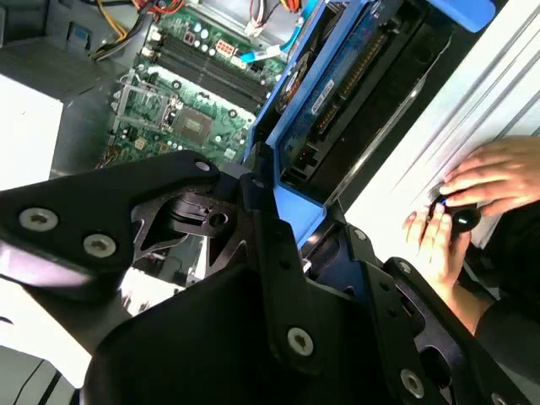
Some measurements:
The distance between the camera and the surface at [42, 95] comes out to 26.9 cm.
The distance between the camera and the surface at [388, 354] comes out to 7.2 cm.
The distance between the camera and the surface at [478, 216] comes out to 45.9 cm.
The distance between the camera and the surface at [394, 200] comes out to 50.2 cm.
The distance between the camera and the surface at [425, 177] comes out to 48.3 cm.
